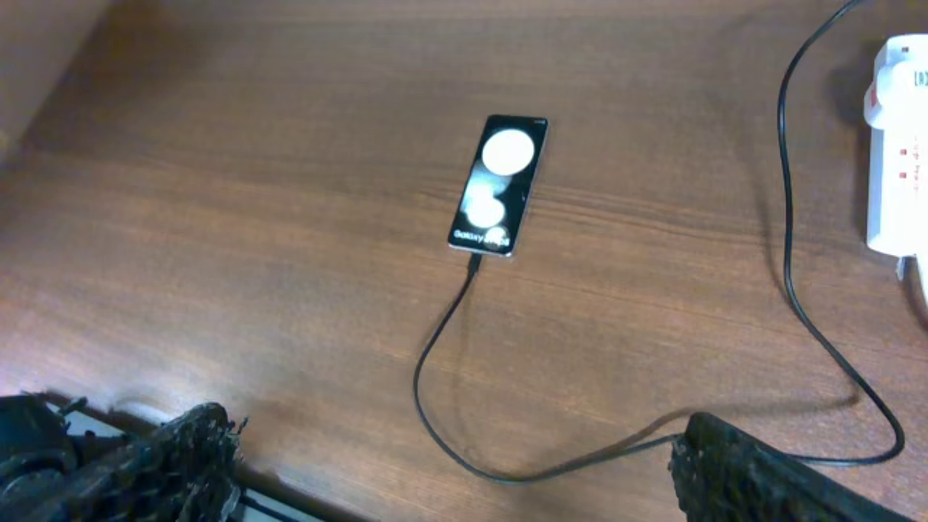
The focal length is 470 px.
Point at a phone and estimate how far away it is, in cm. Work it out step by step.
Position in the image: (498, 189)
Edge pixels: (469, 174), (529, 192)
Span in the image = sqrt((529 - 469)**2 + (192 - 174)**2) = 63 px
True span ~ 7.0 cm
Distance from the camera = focal length * true span / span in the image = 470 * 7.0 / 63 = 52.2 cm
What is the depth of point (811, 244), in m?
0.399
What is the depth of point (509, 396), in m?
0.418
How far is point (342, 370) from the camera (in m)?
0.471
